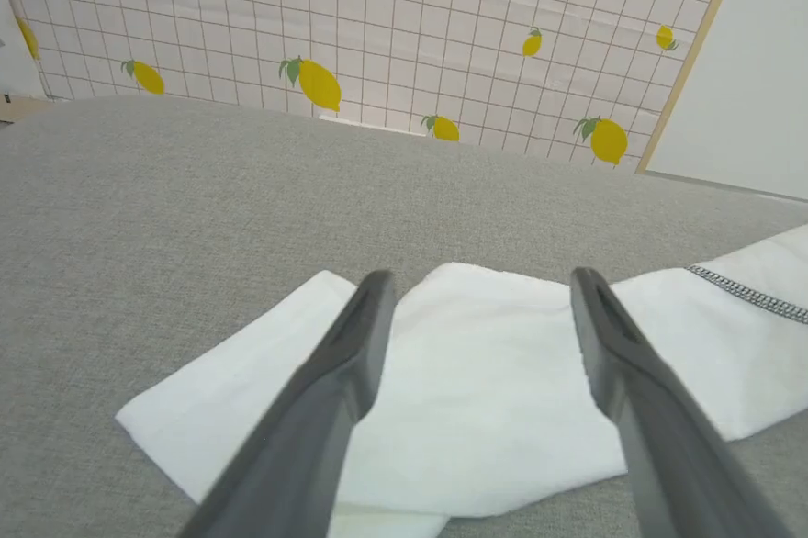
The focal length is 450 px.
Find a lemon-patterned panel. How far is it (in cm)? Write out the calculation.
Position in the image: (356, 19)
Edges: (39, 52), (687, 52)
Apparent size = 687 − 39 = 648 px
True size ≈ 125.9 cm
Distance = focal length × true size ÷ apparent size = 450 × 125.9 ÷ 648 = 87.4 cm
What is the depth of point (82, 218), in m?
0.262
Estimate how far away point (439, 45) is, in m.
0.833
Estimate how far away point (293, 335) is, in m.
0.216
